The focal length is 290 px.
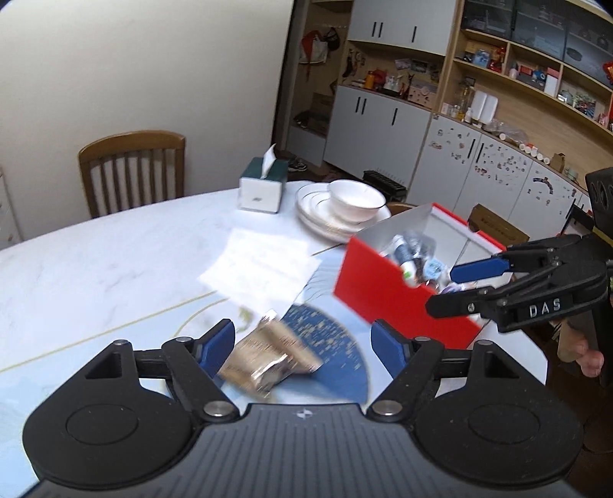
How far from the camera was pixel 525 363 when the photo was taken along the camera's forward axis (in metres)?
0.363

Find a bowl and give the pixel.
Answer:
(356, 199)

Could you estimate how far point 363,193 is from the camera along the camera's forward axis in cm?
58.0

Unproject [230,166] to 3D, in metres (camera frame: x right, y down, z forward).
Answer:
(-0.361, -0.438, 1.337)

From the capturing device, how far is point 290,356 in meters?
0.294

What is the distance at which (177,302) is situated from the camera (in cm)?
37.1

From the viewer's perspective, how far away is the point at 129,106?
856 millimetres

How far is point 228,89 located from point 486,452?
135.6 cm

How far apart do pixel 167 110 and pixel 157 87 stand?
11.8cm

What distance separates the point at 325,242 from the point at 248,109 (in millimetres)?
984

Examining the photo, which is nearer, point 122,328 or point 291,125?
point 122,328

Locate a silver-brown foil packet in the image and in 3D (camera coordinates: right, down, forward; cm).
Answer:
[268, 354], at (-3.6, 10.3, 28.3)

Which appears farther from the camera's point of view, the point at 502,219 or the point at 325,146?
the point at 325,146

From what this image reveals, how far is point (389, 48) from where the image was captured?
195.4 cm

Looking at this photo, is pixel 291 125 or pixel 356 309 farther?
pixel 291 125

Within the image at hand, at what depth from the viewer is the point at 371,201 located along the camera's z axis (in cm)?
56.5

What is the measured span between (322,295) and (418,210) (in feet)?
0.823

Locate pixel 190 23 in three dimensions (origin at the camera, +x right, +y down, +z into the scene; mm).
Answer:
(-448, -918, 790)

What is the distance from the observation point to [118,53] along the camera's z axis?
2.280 ft

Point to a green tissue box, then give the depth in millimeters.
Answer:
[263, 184], 565 millimeters
